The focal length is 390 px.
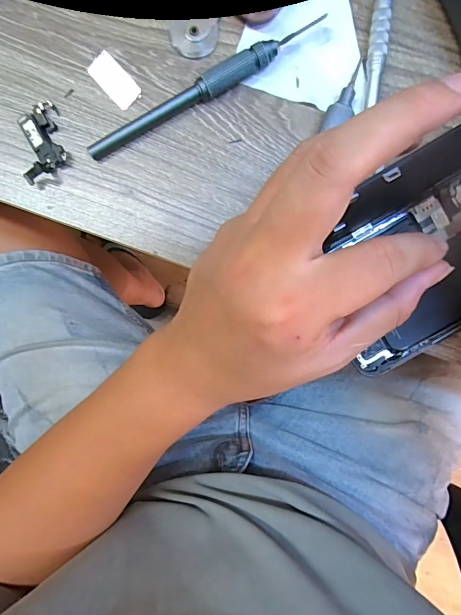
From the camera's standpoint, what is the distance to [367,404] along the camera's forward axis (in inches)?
16.20

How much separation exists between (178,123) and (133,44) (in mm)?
51

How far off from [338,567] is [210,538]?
0.312ft

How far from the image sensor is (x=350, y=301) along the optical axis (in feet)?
0.499

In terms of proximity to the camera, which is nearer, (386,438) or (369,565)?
(369,565)

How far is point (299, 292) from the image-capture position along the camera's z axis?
14.9 centimetres

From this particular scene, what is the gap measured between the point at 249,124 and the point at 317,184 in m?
0.115

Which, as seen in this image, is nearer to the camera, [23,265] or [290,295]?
[290,295]

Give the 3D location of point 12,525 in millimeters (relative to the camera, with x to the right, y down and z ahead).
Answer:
(-139, 139, 245)

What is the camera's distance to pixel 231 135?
22.5cm

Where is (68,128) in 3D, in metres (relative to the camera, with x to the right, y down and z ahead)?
(-0.094, -0.104, 0.224)

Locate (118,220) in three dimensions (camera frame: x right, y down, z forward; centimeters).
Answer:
(-6.6, -5.2, 22.7)

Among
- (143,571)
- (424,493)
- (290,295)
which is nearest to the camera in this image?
(290,295)

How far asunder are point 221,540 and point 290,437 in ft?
0.472

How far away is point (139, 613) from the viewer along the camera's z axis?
23.9cm

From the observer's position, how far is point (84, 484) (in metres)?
0.235

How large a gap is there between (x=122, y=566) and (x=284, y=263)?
23.8cm

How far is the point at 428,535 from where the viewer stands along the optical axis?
40.1 centimetres

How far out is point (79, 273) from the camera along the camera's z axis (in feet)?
1.486

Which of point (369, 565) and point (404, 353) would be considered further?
point (369, 565)

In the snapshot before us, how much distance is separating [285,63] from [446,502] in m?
0.442

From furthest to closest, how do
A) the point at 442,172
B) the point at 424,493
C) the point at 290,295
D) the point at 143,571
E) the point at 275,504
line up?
1. the point at 424,493
2. the point at 275,504
3. the point at 143,571
4. the point at 442,172
5. the point at 290,295

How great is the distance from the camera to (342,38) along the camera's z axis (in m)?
0.222
